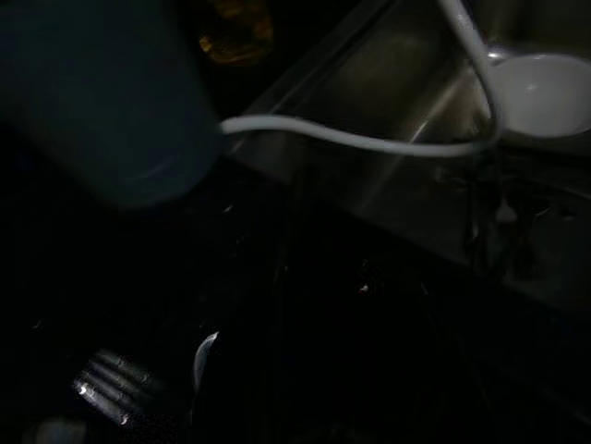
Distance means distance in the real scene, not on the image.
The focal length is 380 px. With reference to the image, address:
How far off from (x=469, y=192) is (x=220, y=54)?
27.7cm

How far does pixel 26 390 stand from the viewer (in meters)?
0.177

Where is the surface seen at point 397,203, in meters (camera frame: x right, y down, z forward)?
(0.103, -0.017, 0.392)

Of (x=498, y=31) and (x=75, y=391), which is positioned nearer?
(x=75, y=391)

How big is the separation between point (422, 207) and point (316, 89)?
0.162m

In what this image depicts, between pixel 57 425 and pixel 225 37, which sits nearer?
pixel 57 425

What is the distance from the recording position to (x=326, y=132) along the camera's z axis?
28.4 centimetres

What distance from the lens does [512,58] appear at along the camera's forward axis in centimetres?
48.1

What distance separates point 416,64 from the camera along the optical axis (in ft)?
1.335

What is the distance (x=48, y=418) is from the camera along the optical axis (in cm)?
16.6

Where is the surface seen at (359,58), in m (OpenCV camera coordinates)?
(0.057, -0.148, 0.349)

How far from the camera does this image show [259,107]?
29.3 centimetres

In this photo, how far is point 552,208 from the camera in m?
0.371

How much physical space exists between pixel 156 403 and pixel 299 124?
19.9cm

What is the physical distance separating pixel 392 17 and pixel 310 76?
125 mm

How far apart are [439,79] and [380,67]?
0.354 ft

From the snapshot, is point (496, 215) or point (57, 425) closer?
point (57, 425)

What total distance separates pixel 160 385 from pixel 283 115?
0.687ft

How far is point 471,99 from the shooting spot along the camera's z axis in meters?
0.445

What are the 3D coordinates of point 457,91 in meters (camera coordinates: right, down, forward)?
(0.190, -0.152, 0.449)

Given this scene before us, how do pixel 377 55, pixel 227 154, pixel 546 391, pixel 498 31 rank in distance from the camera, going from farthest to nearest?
pixel 498 31 > pixel 377 55 > pixel 227 154 > pixel 546 391

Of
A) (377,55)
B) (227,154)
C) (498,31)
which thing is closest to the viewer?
(227,154)

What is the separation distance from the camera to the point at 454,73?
448 millimetres
